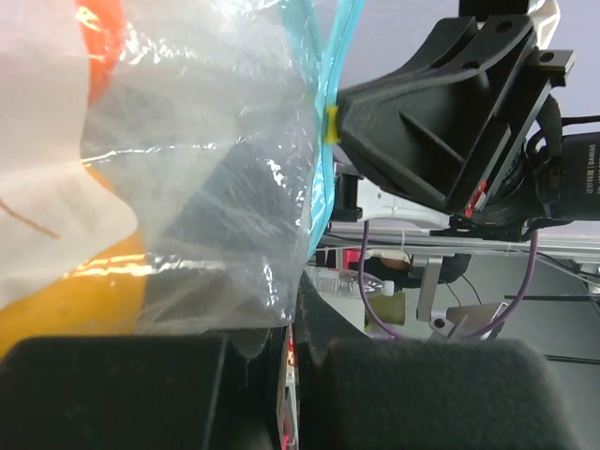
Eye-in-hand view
Question: If you stretched a string from the spot at pixel 354,110 straight to the spot at pixel 597,183, how long would it be?
A. 34cm B. 9cm C. 67cm D. 17cm
Answer: D.

Question: Please determine whether the spot at pixel 496,91 is closer to the camera than the spot at pixel 355,97.
A. No B. Yes
Answer: A.

Question: distance camera the spot at pixel 465,54
A. 31cm B. 18cm C. 55cm
Answer: B.

Question: The spot at pixel 597,183: more than 50cm from the lens or not?
A. No B. Yes
Answer: A.

